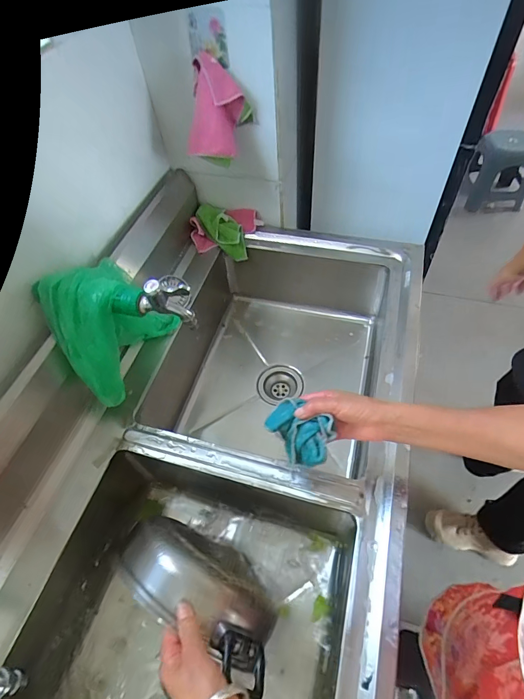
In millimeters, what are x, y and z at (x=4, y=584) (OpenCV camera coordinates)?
(-357, 325, 513)

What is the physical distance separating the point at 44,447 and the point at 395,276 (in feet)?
2.452

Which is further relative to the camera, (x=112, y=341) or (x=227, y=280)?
(x=227, y=280)

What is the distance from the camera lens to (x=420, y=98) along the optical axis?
26.29 inches

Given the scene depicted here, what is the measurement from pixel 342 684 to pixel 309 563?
0.224 meters

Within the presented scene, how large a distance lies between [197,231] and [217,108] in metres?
0.279

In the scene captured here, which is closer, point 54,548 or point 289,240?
point 54,548

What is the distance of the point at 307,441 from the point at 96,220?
539mm

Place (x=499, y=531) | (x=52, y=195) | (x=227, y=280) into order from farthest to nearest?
(x=499, y=531) > (x=227, y=280) > (x=52, y=195)

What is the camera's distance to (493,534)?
3.598 ft

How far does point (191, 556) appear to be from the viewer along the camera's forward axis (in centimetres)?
46.5

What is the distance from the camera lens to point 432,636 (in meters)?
0.644

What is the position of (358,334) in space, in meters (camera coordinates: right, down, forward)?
(0.250, -0.038, 0.958)

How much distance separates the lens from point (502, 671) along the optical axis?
0.483 metres

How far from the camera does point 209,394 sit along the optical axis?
888 millimetres

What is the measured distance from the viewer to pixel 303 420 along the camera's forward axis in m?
0.489

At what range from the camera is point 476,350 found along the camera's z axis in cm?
185.1

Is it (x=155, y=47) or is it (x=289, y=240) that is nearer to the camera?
(x=155, y=47)

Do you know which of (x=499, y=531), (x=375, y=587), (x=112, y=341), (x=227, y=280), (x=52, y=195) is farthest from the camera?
(x=499, y=531)

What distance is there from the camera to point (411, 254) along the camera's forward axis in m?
0.828

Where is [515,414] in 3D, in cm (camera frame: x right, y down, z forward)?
(28.4, 7.3, 41.6)

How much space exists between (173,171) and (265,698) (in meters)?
0.974

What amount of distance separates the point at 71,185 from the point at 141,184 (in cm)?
12.9
